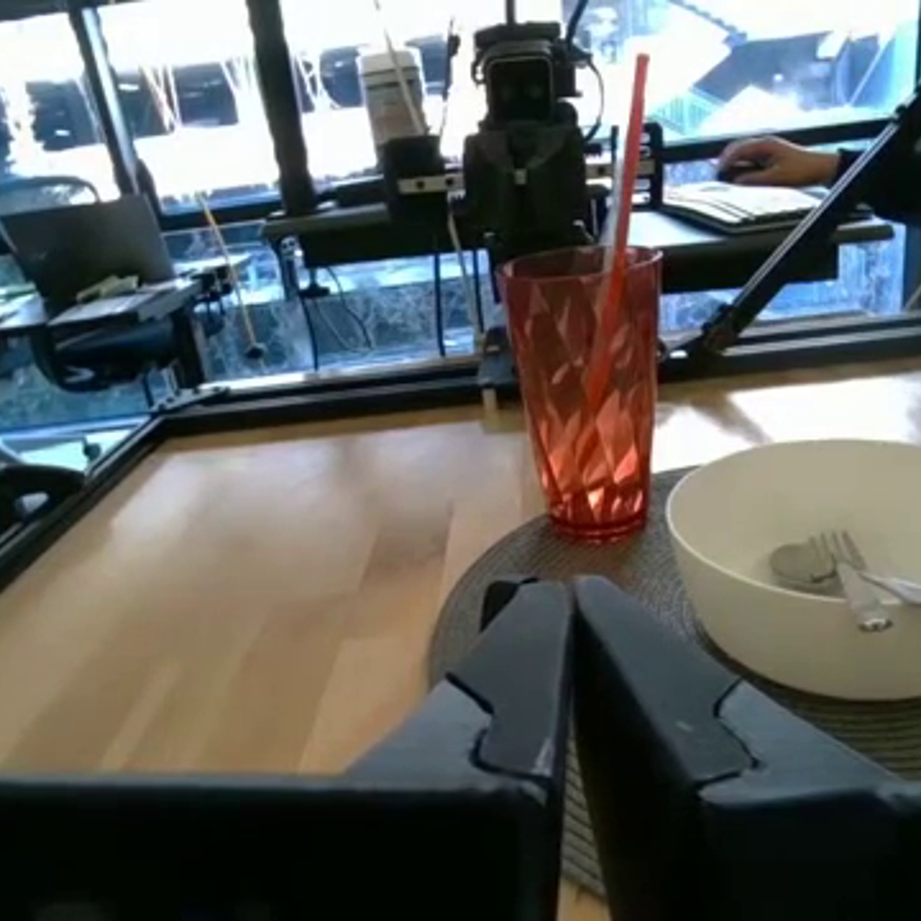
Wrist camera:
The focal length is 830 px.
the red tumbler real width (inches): 2.9
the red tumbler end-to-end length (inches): 6.6
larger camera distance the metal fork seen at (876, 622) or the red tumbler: red tumbler
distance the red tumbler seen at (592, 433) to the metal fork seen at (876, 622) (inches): 8.0
